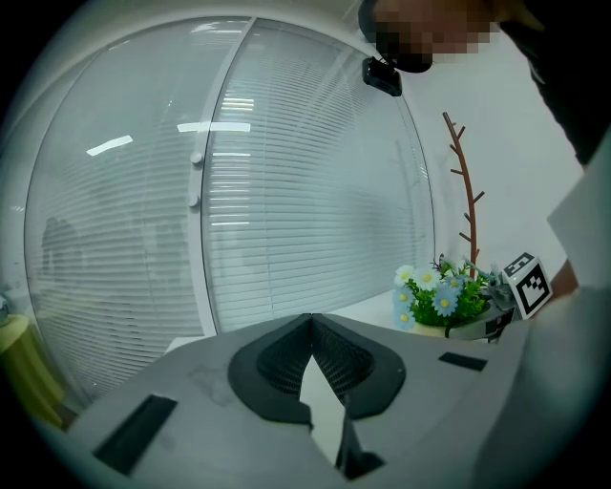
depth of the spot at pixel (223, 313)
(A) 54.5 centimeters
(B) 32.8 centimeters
B
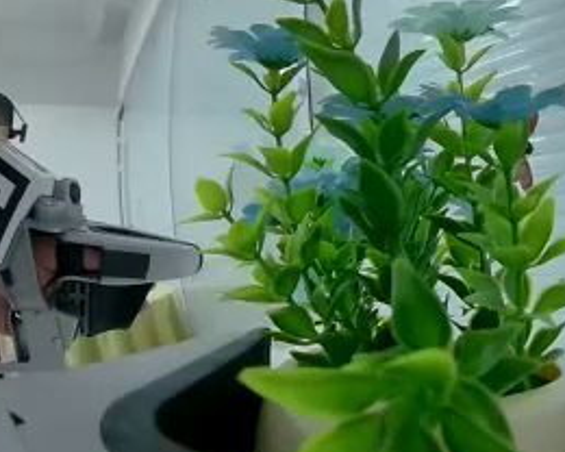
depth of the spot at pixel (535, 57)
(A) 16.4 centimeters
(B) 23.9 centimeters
B
